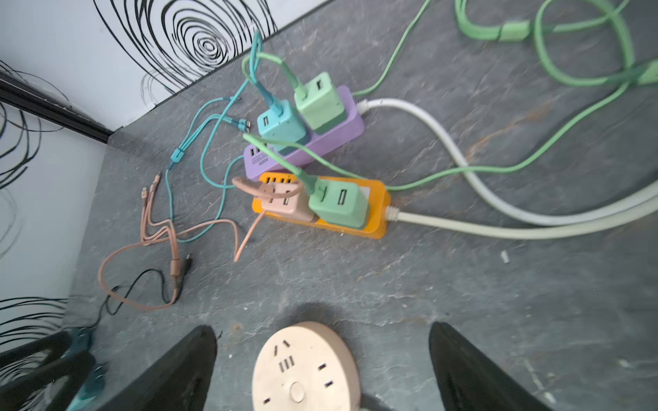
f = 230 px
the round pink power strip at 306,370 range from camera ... 205 millimetres
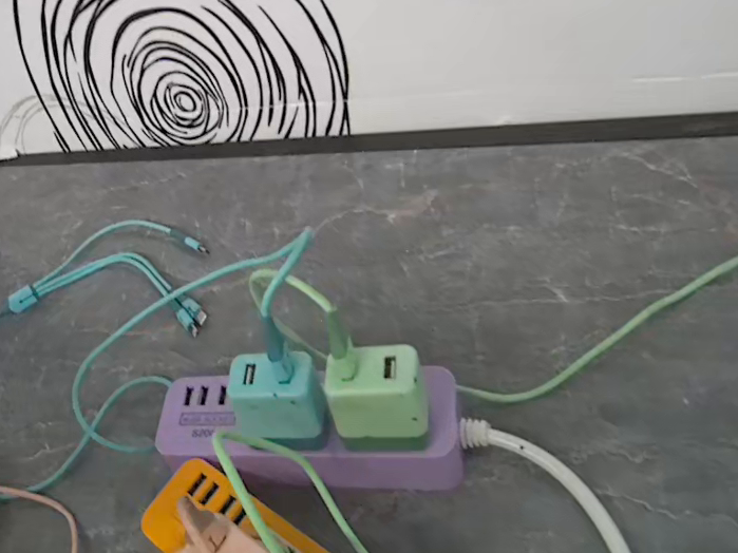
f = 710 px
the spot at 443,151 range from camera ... 525 millimetres
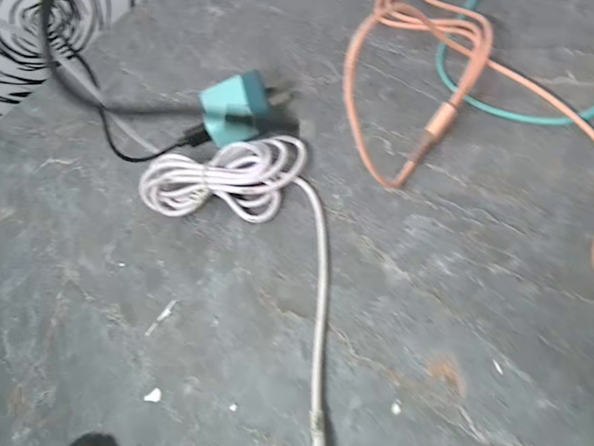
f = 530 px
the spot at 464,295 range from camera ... 272 millimetres
